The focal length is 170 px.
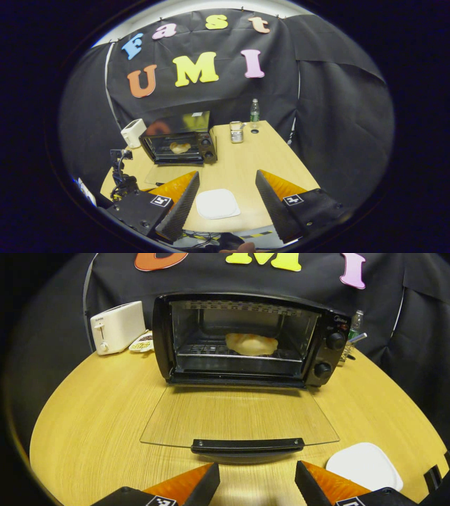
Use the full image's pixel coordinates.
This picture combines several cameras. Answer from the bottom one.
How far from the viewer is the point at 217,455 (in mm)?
160

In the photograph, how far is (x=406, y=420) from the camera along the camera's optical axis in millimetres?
195

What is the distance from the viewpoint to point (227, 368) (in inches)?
11.56

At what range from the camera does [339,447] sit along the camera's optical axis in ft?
0.582

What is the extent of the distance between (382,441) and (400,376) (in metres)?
0.743

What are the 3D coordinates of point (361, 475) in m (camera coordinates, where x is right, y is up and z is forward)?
(0.169, -0.142, 0.126)

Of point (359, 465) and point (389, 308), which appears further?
point (389, 308)

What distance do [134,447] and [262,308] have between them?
0.287m

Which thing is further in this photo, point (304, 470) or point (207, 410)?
point (207, 410)

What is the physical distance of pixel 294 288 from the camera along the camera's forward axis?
1.815ft

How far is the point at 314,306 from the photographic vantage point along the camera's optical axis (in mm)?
201

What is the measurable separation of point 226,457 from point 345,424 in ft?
0.670

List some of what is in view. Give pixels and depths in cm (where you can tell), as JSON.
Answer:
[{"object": "white plate", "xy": [364, 467], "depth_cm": 13.6}, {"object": "black handle", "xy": [248, 445], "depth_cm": 16.1}, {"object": "bottle", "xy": [355, 326]}, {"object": "white toaster", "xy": [118, 327]}, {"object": "black electric oven", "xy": [326, 355], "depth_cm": 23.4}]

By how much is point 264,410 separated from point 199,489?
0.182 metres

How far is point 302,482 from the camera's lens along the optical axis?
10.1 cm

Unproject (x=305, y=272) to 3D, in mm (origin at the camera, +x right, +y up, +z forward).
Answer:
(289, 524, 503)

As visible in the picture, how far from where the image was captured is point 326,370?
240 millimetres
